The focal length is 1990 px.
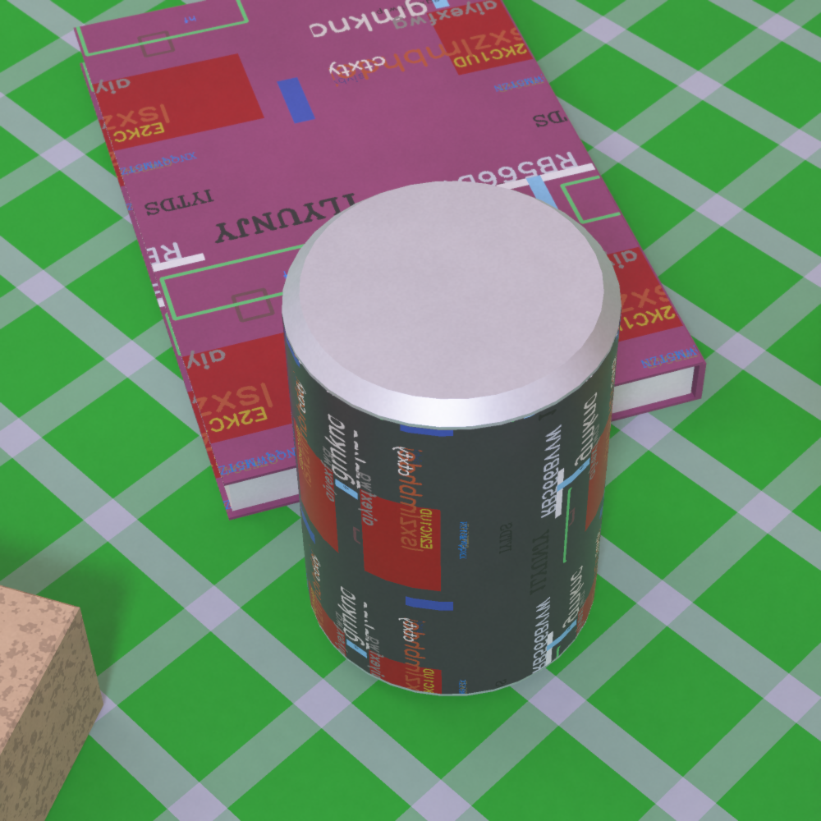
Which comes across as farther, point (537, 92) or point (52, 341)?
point (537, 92)

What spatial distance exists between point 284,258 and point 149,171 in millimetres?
56

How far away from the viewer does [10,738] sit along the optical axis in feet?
1.44

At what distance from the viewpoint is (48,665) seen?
0.45m

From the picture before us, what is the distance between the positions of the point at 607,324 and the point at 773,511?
124mm

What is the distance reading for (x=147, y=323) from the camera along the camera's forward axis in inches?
22.71

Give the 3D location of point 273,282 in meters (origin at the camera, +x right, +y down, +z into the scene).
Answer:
(-0.039, -0.036, 0.565)

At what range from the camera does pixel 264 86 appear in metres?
0.62

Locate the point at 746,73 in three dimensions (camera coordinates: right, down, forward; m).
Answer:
(0.109, -0.109, 0.646)

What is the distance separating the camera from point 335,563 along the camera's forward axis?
0.47 metres

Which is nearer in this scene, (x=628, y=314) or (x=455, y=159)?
(x=628, y=314)

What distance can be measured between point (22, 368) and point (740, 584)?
210 mm

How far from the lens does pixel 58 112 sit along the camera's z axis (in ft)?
2.09

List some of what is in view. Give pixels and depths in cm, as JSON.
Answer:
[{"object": "can", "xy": [451, 431], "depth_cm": 41.2}]

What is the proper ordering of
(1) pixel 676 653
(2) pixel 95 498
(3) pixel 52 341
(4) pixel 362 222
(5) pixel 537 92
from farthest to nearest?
(5) pixel 537 92, (3) pixel 52 341, (2) pixel 95 498, (1) pixel 676 653, (4) pixel 362 222

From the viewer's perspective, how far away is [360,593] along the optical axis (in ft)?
1.53

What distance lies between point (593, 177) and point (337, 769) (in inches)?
8.06

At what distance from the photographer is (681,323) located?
55.2cm
